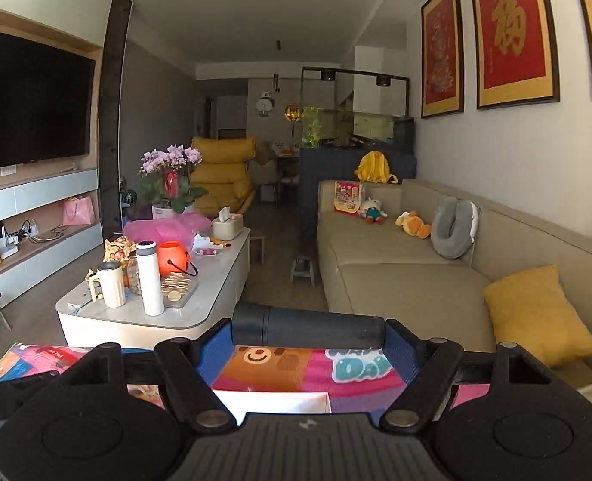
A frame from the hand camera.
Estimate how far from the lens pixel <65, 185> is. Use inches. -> 83.4
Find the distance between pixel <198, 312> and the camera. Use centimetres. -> 94.3
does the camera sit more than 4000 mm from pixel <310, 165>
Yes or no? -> No
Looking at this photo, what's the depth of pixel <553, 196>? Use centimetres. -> 99.3
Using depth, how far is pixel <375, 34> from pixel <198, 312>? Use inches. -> 137.0
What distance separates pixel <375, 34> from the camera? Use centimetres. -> 300.1
